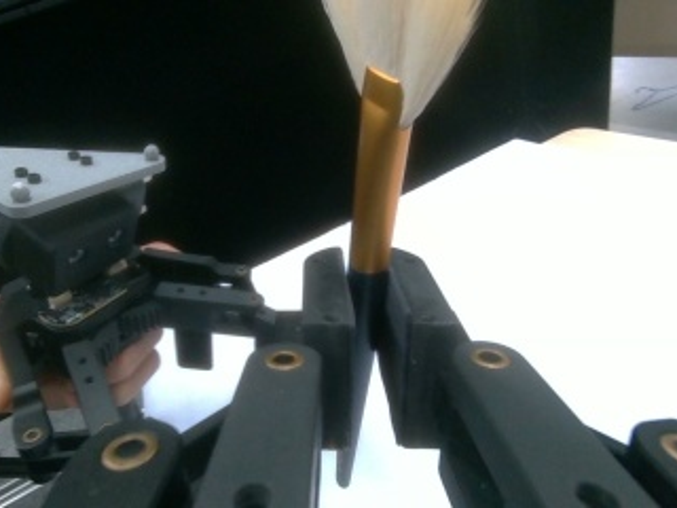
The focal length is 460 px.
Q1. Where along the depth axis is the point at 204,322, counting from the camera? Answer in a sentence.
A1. The point at 204,322 appears at a camera distance of 20.7 cm.

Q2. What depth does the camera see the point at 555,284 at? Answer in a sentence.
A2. The photo places the point at 555,284 at a depth of 34.9 cm.

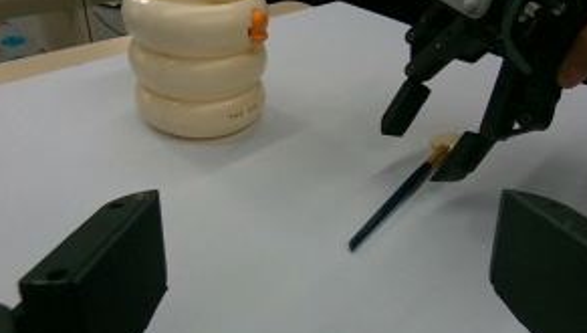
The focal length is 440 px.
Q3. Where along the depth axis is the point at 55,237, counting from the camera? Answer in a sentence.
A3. The point at 55,237 appears at a camera distance of 24.7 cm.

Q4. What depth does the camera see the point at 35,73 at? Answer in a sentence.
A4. The photo places the point at 35,73 at a depth of 45.1 cm.

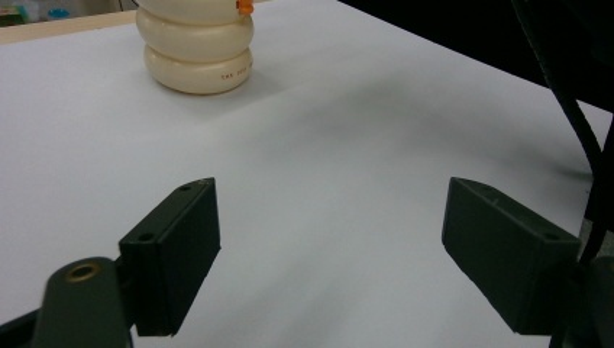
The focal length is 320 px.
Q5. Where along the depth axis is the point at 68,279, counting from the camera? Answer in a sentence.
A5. The point at 68,279 appears at a camera distance of 6.0 cm.

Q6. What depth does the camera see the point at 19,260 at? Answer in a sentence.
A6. The photo places the point at 19,260 at a depth of 16.6 cm.

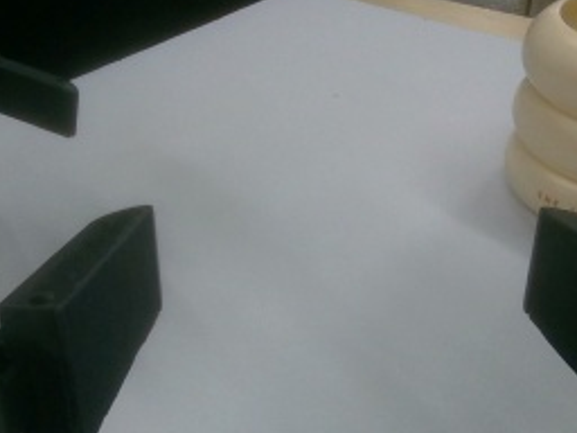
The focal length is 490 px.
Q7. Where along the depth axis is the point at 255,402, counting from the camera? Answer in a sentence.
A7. The point at 255,402 appears at a camera distance of 20.9 cm.

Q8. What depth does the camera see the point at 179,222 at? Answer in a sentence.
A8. The photo places the point at 179,222 at a depth of 30.0 cm.

